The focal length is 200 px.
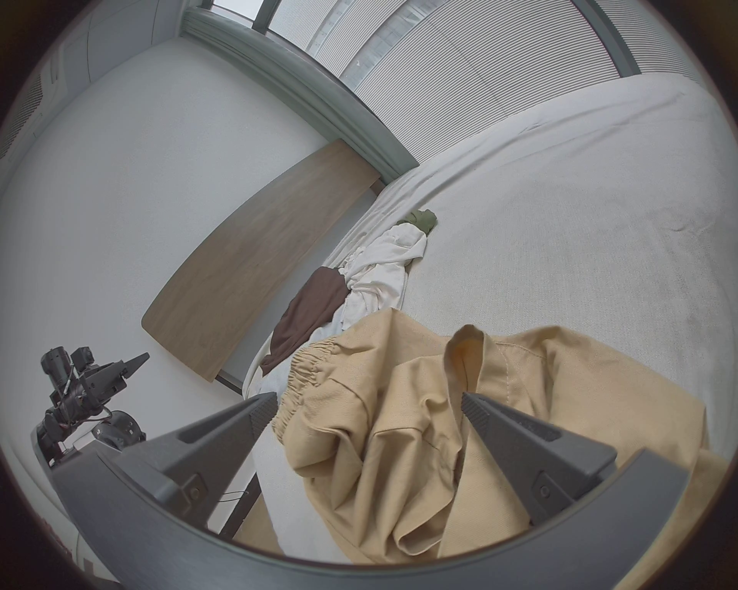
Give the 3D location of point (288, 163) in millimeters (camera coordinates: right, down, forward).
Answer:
(-458, -762, 973)

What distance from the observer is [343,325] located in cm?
34.6

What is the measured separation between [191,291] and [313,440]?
872 millimetres

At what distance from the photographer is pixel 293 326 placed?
46.1 centimetres

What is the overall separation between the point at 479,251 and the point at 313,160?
1132mm

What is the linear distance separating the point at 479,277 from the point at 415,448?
0.201 meters

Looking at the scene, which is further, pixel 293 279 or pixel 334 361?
pixel 293 279

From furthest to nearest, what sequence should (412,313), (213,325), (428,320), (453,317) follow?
(213,325) > (412,313) > (428,320) > (453,317)

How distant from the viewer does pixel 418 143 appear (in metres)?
1.006

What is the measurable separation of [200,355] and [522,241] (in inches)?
39.43

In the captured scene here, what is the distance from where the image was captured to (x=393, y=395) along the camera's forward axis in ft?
0.395

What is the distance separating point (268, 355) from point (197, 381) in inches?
22.44

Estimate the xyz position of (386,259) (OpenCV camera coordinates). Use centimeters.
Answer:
(3.3, -6.4, 35.0)

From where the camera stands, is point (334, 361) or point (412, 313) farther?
point (412, 313)

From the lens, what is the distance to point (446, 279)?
0.266 metres

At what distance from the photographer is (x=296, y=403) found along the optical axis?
0.147 metres

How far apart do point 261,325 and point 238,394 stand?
0.342 metres

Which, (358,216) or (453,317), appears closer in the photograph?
(453,317)

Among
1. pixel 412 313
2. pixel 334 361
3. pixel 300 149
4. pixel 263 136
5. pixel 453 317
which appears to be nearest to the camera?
pixel 334 361

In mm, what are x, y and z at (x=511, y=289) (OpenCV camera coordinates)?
(149, -6, 179)

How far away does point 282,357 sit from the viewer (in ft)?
1.247

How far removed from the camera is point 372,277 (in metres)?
0.331

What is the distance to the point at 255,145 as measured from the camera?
2.821 feet
